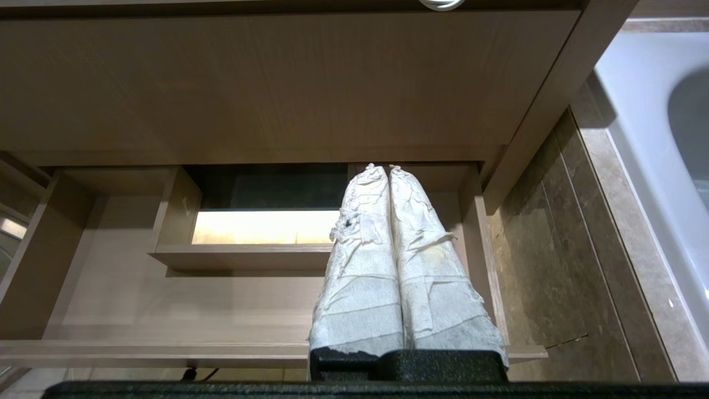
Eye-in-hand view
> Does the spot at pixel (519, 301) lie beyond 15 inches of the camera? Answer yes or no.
Yes.
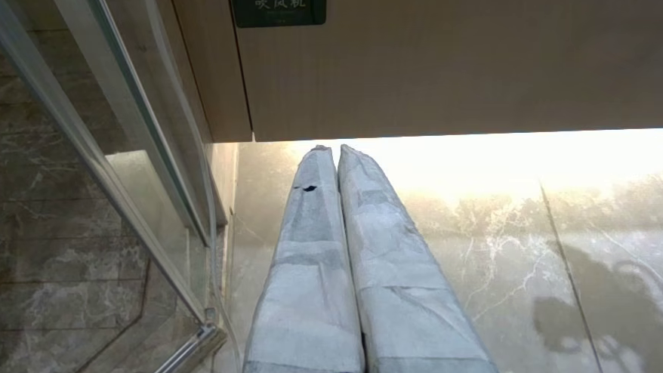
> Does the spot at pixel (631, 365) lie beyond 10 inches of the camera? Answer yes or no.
Yes.
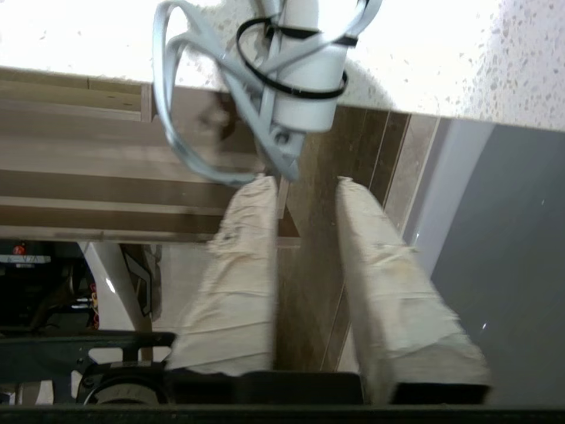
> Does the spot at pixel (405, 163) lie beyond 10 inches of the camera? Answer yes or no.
Yes.
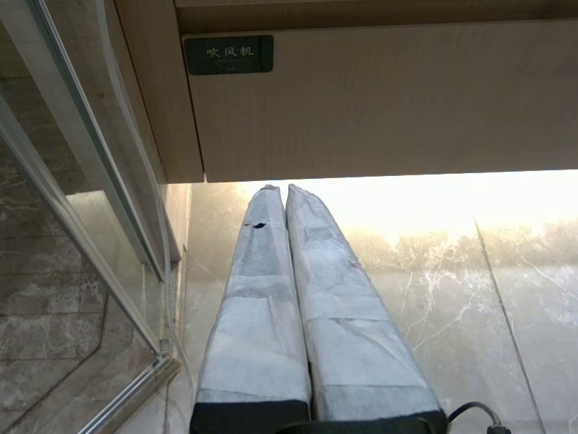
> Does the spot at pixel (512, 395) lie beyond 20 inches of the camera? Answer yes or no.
Yes.
